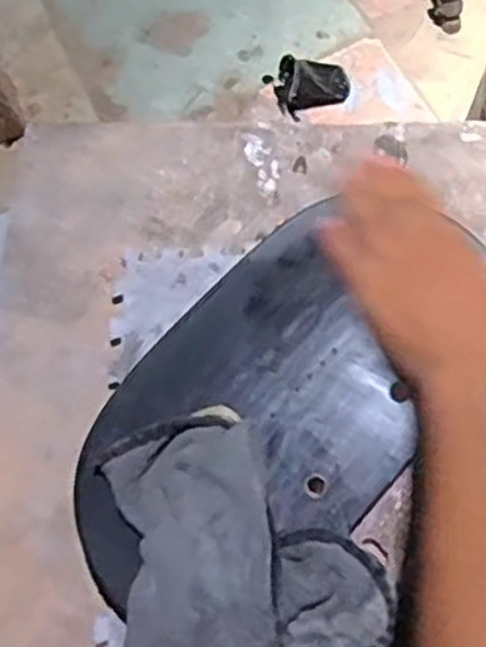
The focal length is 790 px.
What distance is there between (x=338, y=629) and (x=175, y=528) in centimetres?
10.2

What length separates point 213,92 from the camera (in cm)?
107.4

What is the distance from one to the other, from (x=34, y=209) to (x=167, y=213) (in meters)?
0.098

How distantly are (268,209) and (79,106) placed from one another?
23.80 inches

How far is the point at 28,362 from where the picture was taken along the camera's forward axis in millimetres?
583

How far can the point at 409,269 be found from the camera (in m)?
0.484

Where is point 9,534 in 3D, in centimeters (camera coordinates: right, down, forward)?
(-14.9, 13.2, 56.1)

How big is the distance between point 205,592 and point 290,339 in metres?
0.152

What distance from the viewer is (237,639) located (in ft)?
1.394

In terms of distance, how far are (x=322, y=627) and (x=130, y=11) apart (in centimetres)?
92.4

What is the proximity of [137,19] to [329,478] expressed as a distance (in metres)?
0.849

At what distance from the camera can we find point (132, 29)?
1110 mm

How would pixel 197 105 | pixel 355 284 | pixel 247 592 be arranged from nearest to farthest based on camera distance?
pixel 247 592 → pixel 355 284 → pixel 197 105

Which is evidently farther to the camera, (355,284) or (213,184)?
(213,184)

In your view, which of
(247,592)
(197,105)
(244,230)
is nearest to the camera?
(247,592)

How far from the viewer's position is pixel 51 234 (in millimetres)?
596

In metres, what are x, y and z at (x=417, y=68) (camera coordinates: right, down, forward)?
(0.241, -0.353, 1.048)

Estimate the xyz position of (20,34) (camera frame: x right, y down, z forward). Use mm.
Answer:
(-330, -426, 1147)

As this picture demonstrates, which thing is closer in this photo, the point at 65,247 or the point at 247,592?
the point at 247,592

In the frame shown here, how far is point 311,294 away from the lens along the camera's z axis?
51.7 cm

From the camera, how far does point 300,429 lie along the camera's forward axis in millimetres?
490

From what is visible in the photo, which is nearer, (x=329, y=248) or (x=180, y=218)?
(x=329, y=248)

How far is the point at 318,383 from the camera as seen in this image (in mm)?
496
